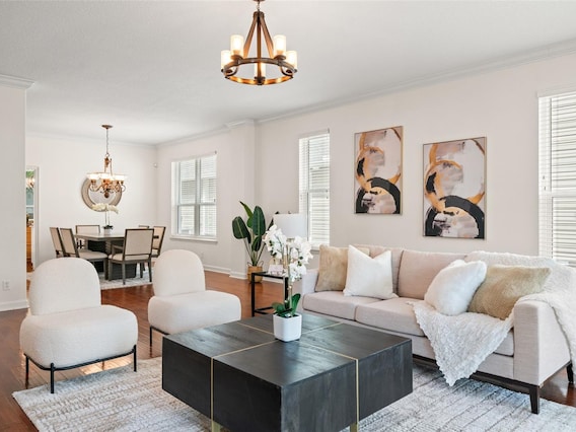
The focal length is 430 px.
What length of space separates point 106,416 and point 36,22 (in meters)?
3.31

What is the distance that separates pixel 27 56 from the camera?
14.7 feet

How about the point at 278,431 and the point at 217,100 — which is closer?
the point at 278,431

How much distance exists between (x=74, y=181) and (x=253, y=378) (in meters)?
8.68

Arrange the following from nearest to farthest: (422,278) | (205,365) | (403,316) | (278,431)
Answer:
(278,431), (205,365), (403,316), (422,278)

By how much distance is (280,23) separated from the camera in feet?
12.1

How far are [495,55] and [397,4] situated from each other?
5.38 ft

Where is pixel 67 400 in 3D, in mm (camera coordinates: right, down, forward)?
(-1406, 1174, 2704)

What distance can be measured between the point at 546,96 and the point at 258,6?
303cm

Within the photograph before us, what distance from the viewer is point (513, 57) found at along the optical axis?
4402 mm

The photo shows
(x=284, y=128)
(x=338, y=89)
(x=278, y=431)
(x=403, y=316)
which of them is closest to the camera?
(x=278, y=431)

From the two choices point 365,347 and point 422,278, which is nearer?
point 365,347

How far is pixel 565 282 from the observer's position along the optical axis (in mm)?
3037

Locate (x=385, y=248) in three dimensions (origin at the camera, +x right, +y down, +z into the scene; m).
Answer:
(0.98, 0.33, 4.26)

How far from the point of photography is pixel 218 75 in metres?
5.13

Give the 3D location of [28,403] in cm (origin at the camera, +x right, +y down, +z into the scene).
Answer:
(-162, 117, 265)

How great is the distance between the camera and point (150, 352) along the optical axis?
3674 millimetres

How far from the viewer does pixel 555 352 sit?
2.74 metres

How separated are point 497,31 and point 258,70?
2.33 metres

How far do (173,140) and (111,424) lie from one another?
8039 millimetres

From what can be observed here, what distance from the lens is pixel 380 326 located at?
3.39 metres

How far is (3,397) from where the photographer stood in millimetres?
2769

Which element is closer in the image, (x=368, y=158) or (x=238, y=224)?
(x=368, y=158)
